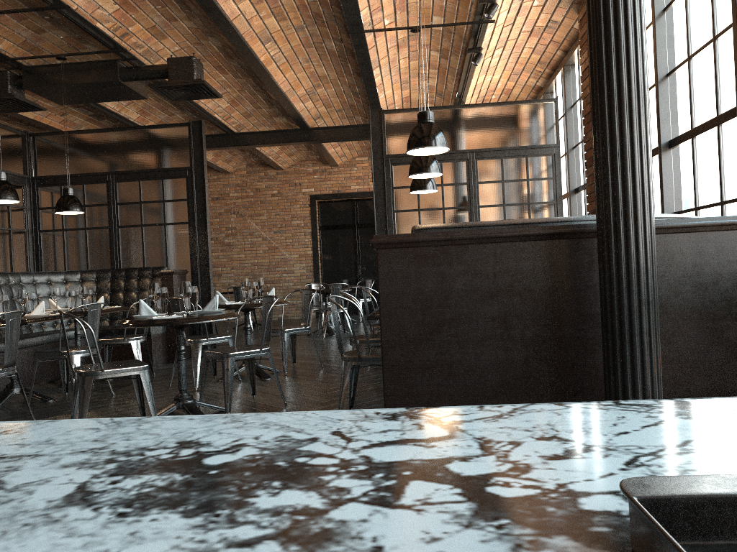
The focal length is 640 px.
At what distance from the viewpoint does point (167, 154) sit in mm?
8358

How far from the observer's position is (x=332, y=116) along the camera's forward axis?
35.5 feet

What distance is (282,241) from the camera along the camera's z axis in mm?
14868

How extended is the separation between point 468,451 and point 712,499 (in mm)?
146

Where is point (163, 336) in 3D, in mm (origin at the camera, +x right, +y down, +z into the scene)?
(-2501, 734, 7795)

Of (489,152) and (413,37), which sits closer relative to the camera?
(413,37)

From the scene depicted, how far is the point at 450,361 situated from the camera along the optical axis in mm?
2656

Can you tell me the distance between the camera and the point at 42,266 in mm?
8489

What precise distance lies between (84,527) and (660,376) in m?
2.38

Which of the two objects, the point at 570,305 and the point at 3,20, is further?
the point at 3,20

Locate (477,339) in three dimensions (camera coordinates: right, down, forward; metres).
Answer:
(0.45, 0.26, 2.65)

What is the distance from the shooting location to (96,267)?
845 centimetres

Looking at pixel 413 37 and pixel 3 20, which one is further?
pixel 413 37

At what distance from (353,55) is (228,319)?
13.8 ft

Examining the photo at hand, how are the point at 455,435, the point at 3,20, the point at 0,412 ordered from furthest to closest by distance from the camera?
the point at 3,20 > the point at 0,412 > the point at 455,435

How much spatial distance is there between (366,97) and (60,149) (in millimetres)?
4226

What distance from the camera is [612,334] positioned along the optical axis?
2344mm

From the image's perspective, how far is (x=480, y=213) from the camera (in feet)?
26.6

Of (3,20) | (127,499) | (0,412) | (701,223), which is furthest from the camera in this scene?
(3,20)

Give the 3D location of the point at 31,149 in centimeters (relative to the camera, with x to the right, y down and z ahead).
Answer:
(-448, -169, 848)

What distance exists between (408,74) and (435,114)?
0.95 m

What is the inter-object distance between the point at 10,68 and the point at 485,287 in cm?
663

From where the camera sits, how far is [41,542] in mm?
253
